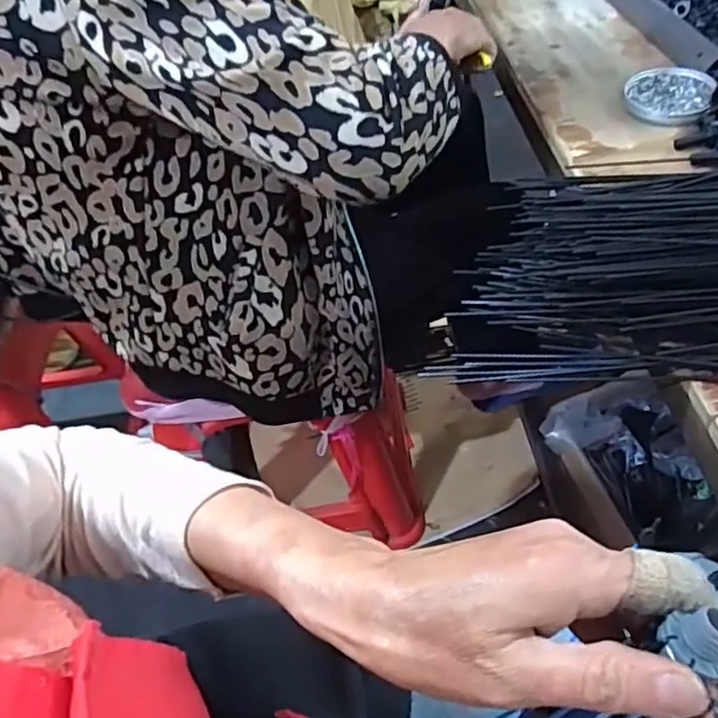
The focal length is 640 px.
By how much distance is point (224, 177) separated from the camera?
2.084 ft

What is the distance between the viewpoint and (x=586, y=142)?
1.963 feet

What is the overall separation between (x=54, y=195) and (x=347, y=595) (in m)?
0.537

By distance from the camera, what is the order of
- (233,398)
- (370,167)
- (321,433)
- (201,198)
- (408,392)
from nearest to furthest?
(370,167)
(201,198)
(233,398)
(321,433)
(408,392)

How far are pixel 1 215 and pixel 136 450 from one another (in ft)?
1.490

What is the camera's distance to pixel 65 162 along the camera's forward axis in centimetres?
61.3

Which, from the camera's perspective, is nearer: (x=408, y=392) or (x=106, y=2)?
(x=106, y=2)

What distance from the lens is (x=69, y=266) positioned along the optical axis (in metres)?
0.692

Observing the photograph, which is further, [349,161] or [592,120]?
[592,120]

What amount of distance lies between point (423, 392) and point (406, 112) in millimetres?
885

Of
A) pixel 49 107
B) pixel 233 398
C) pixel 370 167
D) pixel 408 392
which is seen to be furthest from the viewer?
pixel 408 392

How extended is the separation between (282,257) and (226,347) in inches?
4.95

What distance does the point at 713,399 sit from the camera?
39.9 cm

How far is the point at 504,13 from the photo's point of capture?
798mm

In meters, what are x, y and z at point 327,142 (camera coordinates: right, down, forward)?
(-0.021, -0.157, 0.478)

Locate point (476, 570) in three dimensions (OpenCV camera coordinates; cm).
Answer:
(4.2, 7.6, 22.4)

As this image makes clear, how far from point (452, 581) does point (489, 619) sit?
0.020 metres

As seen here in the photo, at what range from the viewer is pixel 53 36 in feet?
1.718

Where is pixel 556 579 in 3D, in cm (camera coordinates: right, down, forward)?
(6.7, 7.5, 20.8)

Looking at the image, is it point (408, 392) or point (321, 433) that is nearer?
point (321, 433)

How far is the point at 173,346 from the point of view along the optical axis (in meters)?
0.740

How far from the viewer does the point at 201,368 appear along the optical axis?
0.760 m

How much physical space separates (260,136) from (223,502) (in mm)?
299
